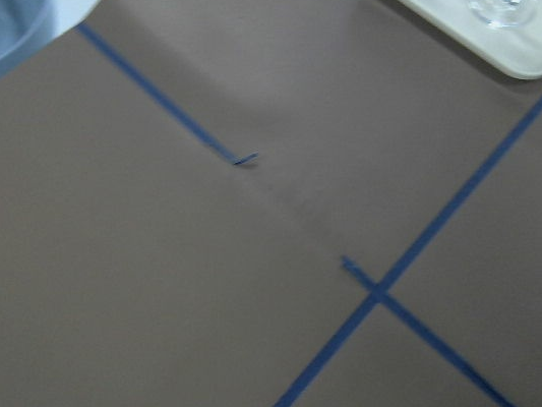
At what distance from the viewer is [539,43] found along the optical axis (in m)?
0.477

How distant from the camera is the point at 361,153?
0.427 m

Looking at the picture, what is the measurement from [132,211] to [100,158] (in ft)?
0.201

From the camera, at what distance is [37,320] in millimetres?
364

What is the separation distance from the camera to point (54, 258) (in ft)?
1.259

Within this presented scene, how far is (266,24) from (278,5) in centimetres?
2.8

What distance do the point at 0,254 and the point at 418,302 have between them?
34.0 centimetres

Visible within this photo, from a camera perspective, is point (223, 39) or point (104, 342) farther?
point (223, 39)

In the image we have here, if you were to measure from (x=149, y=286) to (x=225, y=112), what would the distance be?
0.567 ft

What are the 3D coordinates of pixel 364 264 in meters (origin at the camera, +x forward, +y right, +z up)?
(0.386, 0.077, -0.050)

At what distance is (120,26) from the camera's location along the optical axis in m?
0.481

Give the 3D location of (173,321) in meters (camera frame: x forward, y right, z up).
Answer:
(0.365, -0.076, -0.091)

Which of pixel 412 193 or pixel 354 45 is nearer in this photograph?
pixel 412 193

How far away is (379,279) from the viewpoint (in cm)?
38.3

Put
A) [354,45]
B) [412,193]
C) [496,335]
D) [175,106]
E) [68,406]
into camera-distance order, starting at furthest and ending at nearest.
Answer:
[354,45], [175,106], [412,193], [496,335], [68,406]

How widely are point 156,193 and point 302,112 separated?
15.3 cm

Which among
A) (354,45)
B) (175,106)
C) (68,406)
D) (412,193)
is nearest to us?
(68,406)

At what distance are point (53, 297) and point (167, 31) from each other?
0.910 ft

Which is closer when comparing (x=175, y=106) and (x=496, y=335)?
(x=496, y=335)

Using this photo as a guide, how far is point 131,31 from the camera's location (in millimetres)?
479

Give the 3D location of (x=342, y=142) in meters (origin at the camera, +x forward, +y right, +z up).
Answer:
(0.431, 0.065, 0.055)

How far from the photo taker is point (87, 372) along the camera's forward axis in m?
0.349

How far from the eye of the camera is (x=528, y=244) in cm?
39.5
